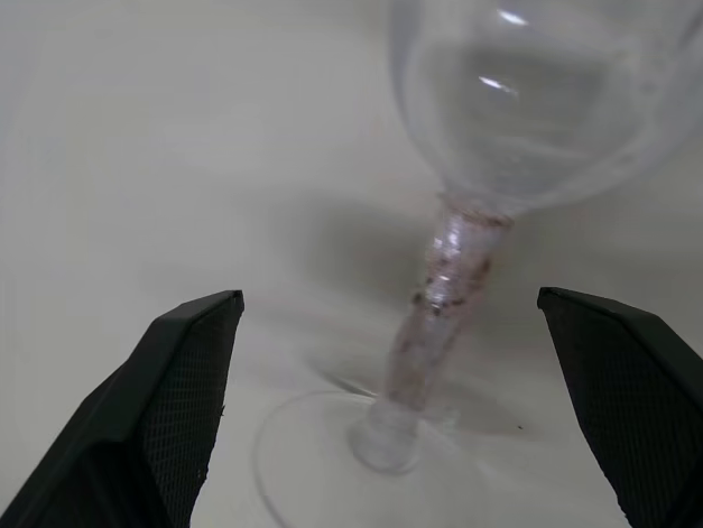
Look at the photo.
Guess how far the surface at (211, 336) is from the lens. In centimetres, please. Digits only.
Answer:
8.2
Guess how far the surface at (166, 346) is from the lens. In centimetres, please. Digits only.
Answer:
6.9
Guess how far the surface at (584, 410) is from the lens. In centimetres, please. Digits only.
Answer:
8.6
